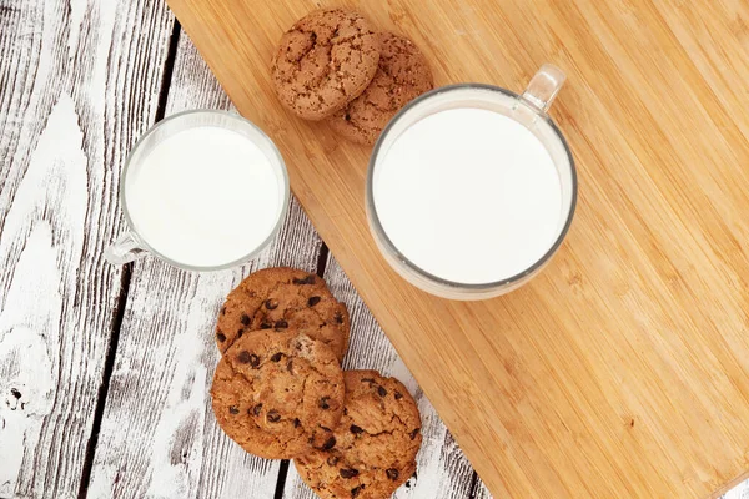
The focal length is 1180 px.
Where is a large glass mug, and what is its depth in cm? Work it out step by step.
Pixel: (513, 110)
Endpoints: (416, 285), (546, 65)
Span in the image = sqrt((546 - 416)^2 + (285 - 65)^2) = 256 px
Actual span ≈ 11.5 cm
Depth = focal length * actual span / span in the image = 1180 * 11.5 / 256 = 53.0 cm
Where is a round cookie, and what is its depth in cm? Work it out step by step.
Pixel: (279, 393)
Endpoints: (216, 373), (341, 414)
Span in the image = sqrt((341 - 216)^2 + (414 - 373)^2) = 132 px
Actual span ≈ 6.7 cm
Depth = focal length * actual span / span in the image = 1180 * 6.7 / 132 = 59.9 cm
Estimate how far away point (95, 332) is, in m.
0.666
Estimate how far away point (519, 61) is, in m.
0.577
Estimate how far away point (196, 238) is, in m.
0.590
